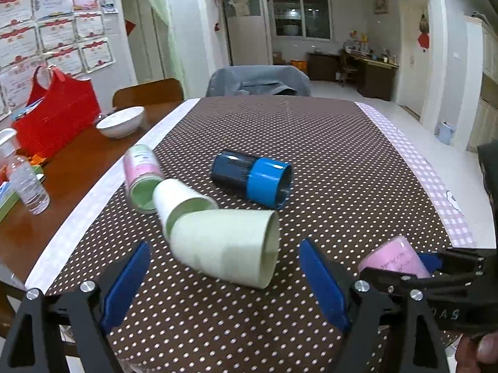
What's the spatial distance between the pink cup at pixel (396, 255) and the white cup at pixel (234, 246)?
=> ~14.3 centimetres
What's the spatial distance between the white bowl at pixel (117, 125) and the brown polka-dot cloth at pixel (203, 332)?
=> ~58.6 centimetres
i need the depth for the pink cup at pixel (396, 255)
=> ~12.5 centimetres
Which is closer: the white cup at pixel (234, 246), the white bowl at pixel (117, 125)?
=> The white cup
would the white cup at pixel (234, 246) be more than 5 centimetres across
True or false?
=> True
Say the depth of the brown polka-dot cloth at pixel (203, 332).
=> ~17.8 centimetres
